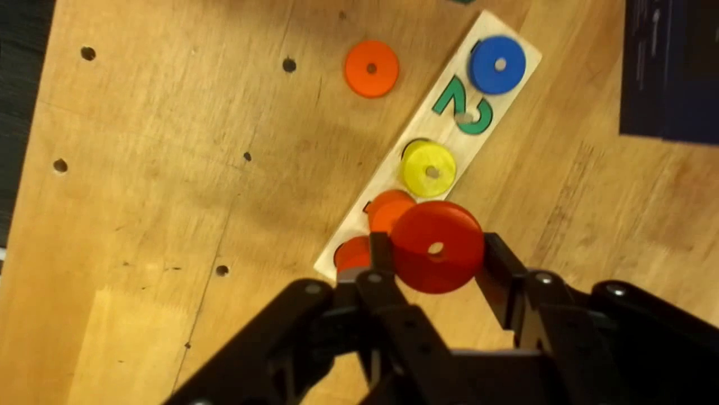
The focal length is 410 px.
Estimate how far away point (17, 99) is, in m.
1.010
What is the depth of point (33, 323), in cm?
31.6
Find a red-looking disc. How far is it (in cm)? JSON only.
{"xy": [438, 224], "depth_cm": 15.6}
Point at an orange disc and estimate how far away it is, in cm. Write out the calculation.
Pixel: (371, 81)
Edges: (371, 40), (371, 98)
Apparent span = 98 - 40 = 58 px
Real span ≈ 3.7 cm
Depth = focal length × real span / apparent span = 410 × 3.7 / 58 = 26.2 cm
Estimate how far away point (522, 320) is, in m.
0.126
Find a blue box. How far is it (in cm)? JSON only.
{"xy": [668, 72], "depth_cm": 26.0}
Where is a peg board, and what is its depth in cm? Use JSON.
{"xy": [424, 127], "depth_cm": 29.1}
